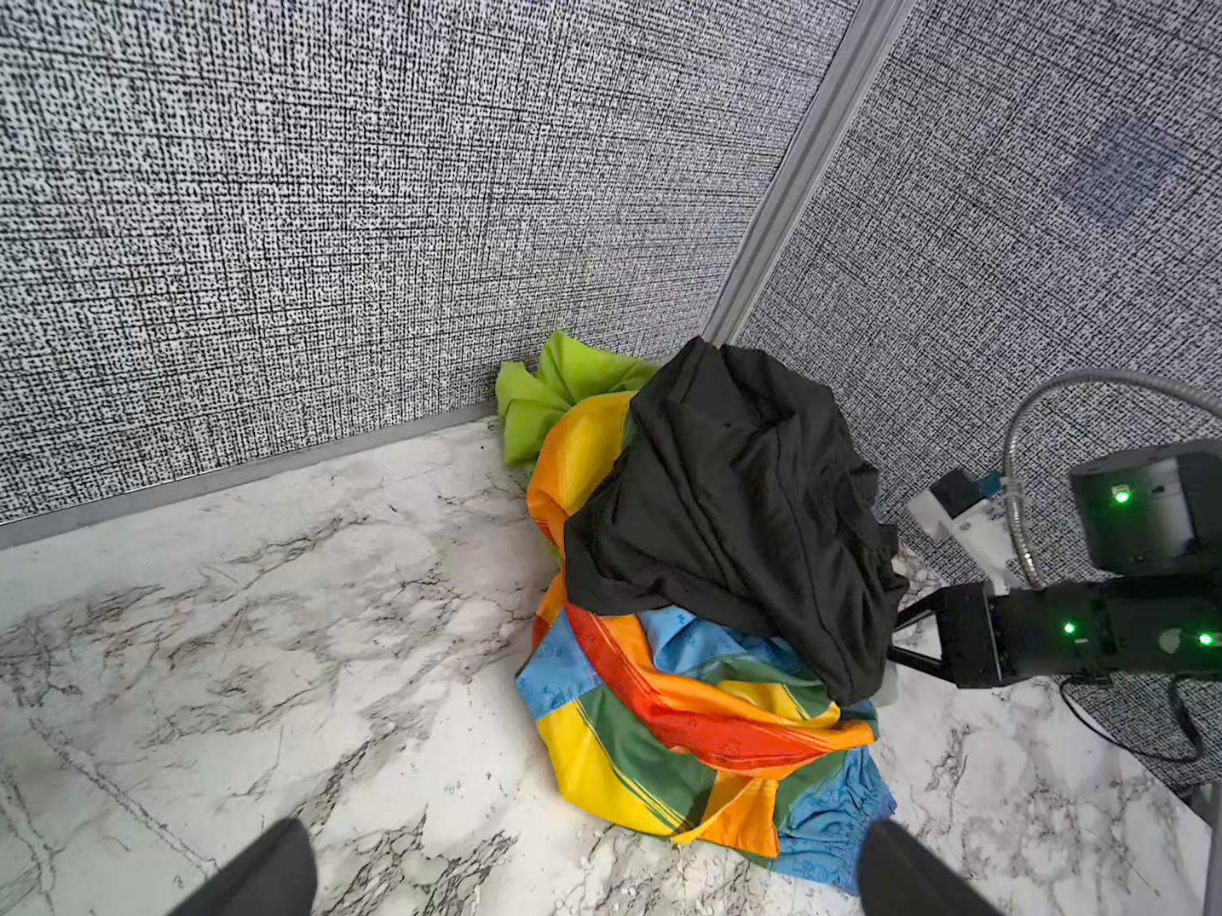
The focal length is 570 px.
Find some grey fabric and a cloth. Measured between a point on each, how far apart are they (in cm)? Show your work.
Grey fabric: at (1098, 189), depth ≈ 52.0 cm
Cloth: at (729, 523), depth ≈ 38.0 cm
Difference across the image ≈ 46.8 cm
Depth difference = 52.0 - 38.0 = 14.0 cm
Straight-line distance = √(difference across the image² + depth difference²) = √(46.8² + 14.0²) = 48.8 cm
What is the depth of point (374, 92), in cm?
37.7
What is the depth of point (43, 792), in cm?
29.4
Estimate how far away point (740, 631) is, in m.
0.377
